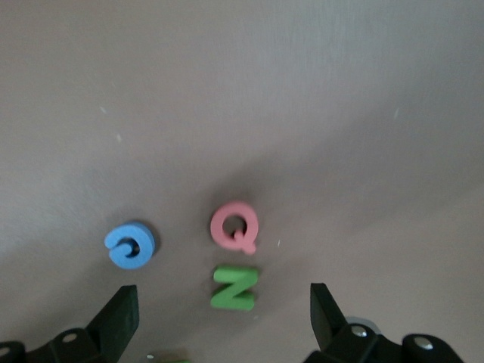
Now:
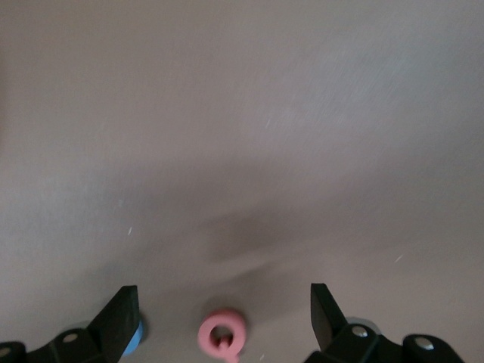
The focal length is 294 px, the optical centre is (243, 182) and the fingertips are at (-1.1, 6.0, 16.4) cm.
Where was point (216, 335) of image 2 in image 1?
[229, 230]
